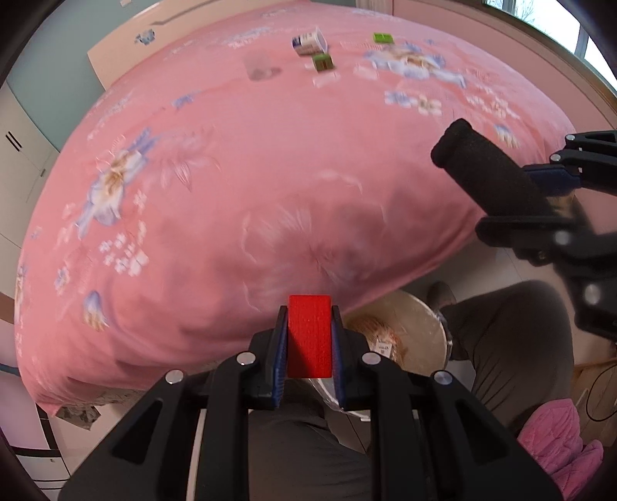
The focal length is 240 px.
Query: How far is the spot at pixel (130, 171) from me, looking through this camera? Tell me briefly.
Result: The z-distance from the camera to the spot at pixel (130, 171) is 0.28 m.
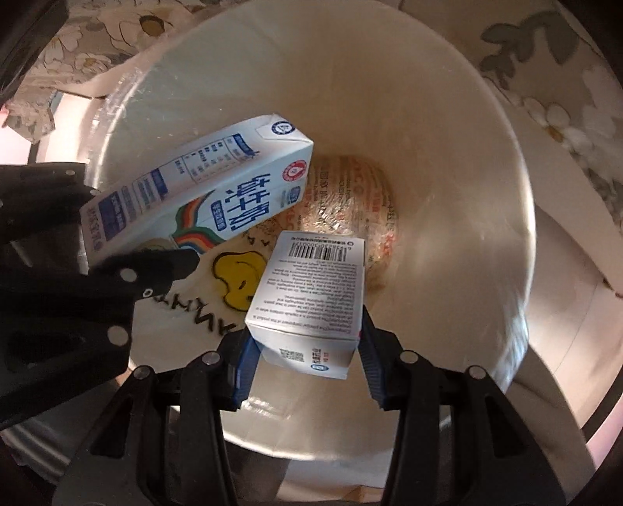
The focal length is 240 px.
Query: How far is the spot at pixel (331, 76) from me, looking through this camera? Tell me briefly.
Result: The z-distance from the camera to the spot at pixel (331, 76) is 0.13 m.
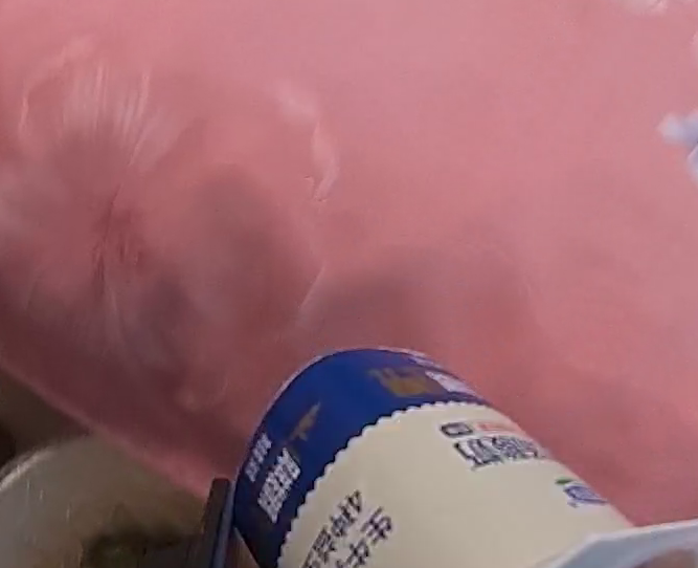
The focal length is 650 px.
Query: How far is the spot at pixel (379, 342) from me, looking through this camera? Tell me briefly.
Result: The z-distance from the camera to the spot at pixel (379, 342) is 0.20 m.
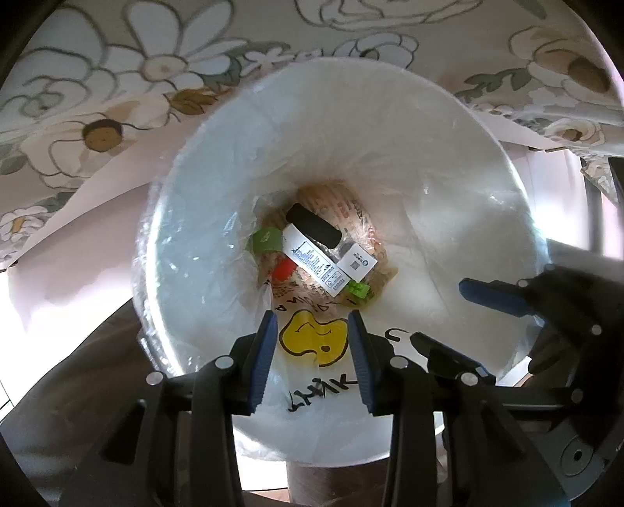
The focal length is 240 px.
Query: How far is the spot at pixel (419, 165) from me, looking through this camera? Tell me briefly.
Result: The z-distance from the camera to the spot at pixel (419, 165) is 0.17 m.
